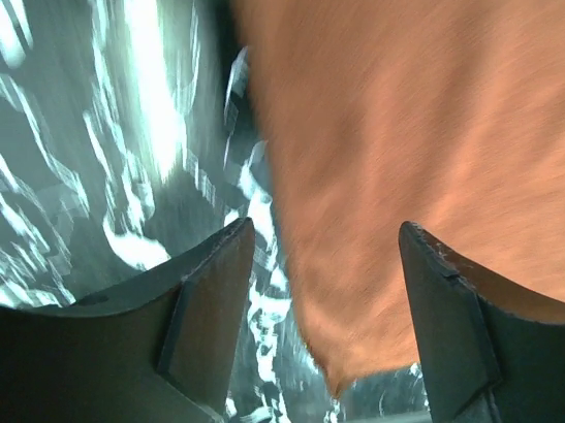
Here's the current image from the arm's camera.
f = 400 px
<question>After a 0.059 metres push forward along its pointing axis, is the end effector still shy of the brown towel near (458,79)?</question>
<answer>yes</answer>
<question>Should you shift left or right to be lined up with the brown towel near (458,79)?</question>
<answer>Right.</answer>
